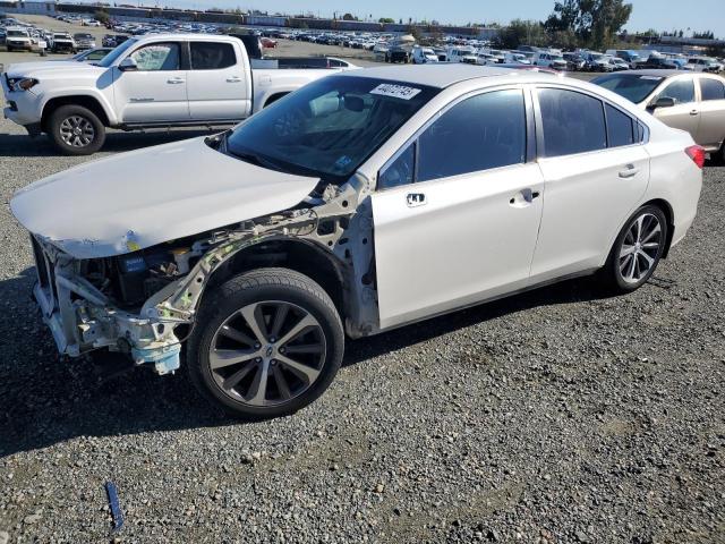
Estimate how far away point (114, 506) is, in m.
2.69
